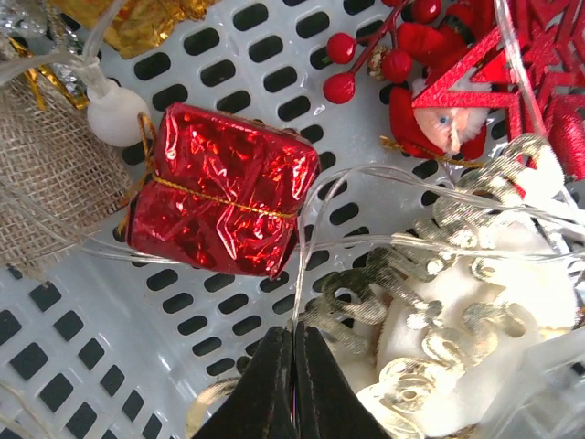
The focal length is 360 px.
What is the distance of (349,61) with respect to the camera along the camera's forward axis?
0.118 metres

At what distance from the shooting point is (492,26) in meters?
0.102

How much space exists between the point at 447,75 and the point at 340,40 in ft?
0.109

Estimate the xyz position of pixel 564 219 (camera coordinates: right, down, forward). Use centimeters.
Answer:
(8.7, -0.1, 11.4)

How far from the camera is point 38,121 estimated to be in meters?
0.091

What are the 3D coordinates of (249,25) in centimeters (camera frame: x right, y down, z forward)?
(-1.4, -6.1, 11.1)

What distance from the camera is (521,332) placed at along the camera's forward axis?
0.367 ft

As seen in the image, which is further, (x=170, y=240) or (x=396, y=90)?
(x=396, y=90)

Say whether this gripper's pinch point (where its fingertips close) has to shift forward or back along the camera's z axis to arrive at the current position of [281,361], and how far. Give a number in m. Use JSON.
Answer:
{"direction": "back", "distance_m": 0.024}

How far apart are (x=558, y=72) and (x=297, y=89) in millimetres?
84

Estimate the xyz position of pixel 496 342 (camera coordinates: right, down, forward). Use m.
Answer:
(0.063, 0.037, 0.111)

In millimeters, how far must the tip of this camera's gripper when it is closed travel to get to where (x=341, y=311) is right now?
25

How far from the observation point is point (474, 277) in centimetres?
10.8

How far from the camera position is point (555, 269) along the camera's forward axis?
0.114m

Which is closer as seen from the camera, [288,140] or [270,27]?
[288,140]

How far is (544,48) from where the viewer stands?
0.109 m

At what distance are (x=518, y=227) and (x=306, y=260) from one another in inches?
2.68

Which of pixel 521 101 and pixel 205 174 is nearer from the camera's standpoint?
pixel 205 174

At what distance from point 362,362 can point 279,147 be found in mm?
72

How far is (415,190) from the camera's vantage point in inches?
5.10

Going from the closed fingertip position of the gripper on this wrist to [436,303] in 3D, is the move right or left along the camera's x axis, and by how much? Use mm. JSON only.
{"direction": "right", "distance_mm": 43}

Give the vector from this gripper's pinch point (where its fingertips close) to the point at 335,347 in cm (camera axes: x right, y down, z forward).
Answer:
(1.2, 0.6, 1.7)

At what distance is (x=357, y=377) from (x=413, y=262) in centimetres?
3.9

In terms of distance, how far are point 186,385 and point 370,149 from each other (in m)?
0.109

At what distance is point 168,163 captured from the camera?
0.086m
